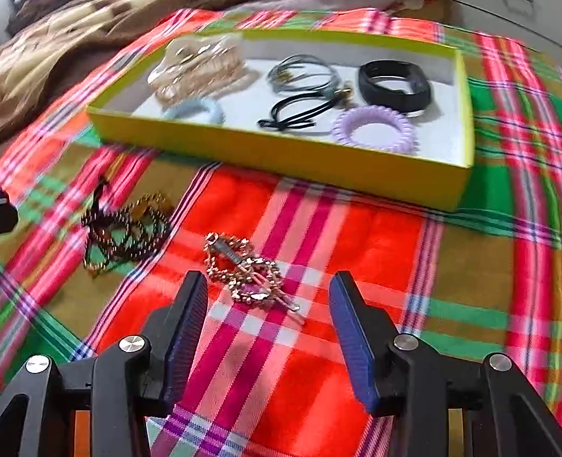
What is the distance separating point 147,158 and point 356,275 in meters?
0.16

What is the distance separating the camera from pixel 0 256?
0.18m

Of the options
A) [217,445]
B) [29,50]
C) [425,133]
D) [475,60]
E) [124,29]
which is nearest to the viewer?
[217,445]

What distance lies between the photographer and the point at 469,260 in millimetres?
147

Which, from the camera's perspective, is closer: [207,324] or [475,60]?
[207,324]

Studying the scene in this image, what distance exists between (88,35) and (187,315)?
1.920 ft

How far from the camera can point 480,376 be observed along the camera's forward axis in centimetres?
6.9

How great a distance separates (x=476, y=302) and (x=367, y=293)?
5.4 centimetres

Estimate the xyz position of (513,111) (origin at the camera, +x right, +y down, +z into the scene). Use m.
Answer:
(0.191, -0.089, 0.207)

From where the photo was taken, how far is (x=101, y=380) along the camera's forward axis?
62 millimetres

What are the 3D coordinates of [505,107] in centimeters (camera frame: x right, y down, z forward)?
(18.6, -9.3, 21.1)

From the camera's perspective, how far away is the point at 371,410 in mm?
69

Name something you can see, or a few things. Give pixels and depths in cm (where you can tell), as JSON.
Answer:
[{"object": "yellow tray", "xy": [284, 157], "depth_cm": 17.9}, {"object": "purple coil tie", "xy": [375, 125]}, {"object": "dark bead bracelet", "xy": [123, 232]}, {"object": "black band", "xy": [396, 85]}, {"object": "rose-gold hair clip", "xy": [249, 272], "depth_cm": 15.9}]

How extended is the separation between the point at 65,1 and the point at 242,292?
2.39m

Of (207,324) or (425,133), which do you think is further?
(425,133)

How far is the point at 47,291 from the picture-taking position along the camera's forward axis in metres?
0.16

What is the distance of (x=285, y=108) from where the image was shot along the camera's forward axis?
0.23m

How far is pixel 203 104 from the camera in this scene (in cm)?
24.1
